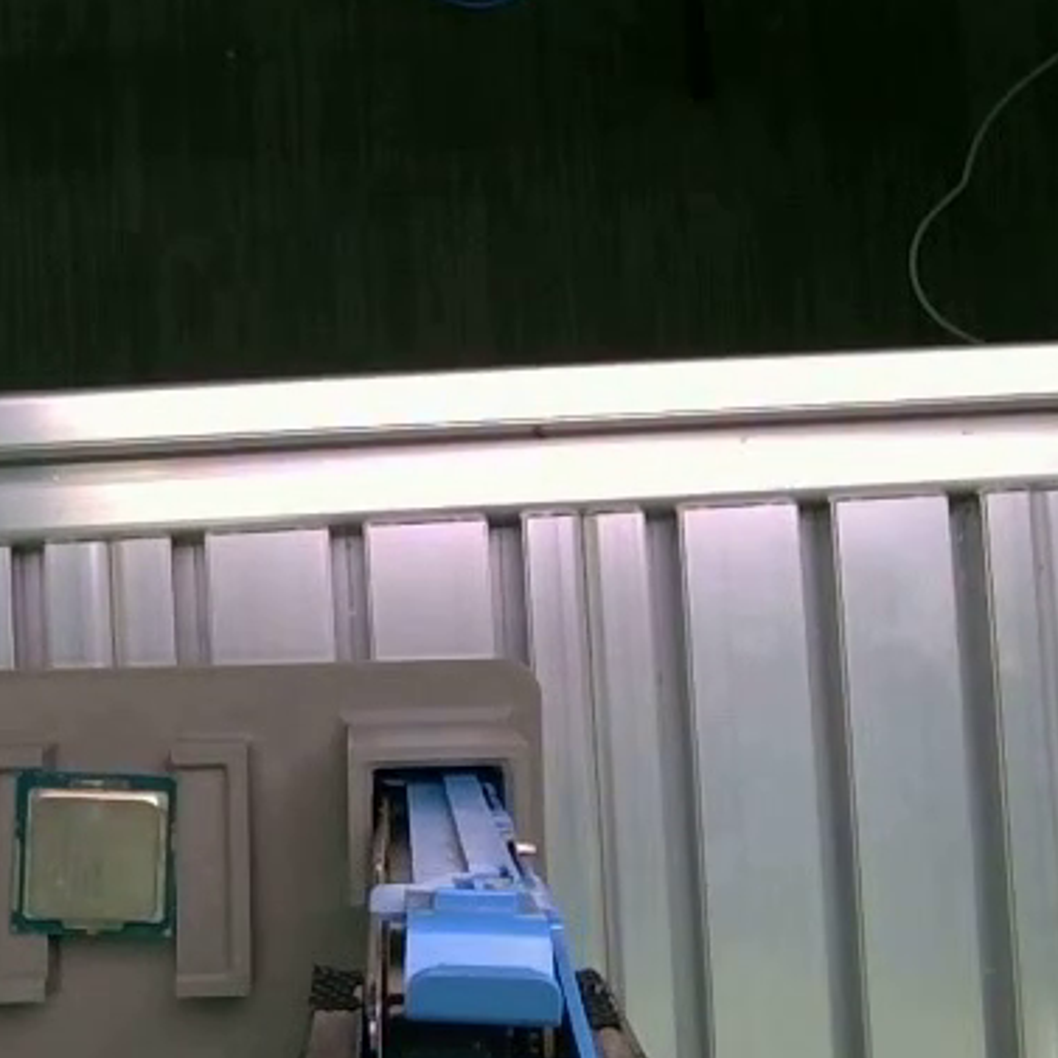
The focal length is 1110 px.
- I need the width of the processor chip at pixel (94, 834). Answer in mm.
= 35
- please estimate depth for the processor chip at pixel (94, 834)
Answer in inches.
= 10.0
